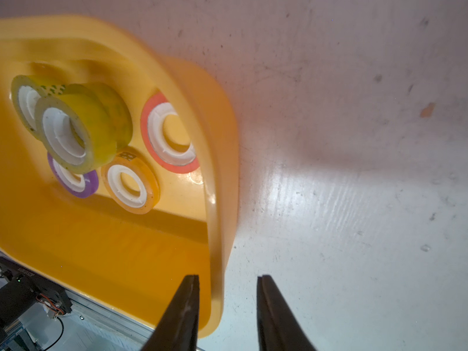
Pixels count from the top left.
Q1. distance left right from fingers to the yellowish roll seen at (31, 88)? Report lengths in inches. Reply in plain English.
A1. Laterally, the yellowish roll seen at (31, 88) lies away from the gripper tips by 5.9 in left.

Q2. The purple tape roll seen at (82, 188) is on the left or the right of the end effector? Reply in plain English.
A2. For alignment with the purple tape roll seen at (82, 188), the direction of travel is left.

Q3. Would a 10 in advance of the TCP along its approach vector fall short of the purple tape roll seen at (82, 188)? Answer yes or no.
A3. No.

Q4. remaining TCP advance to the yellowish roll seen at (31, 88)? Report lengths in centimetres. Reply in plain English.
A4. For the fingertips to be even with the yellowish roll seen at (31, 88), the arm must advance 9.1 cm.

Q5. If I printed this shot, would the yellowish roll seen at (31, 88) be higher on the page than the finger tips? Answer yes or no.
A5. Yes.

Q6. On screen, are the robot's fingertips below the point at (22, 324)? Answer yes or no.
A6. No.

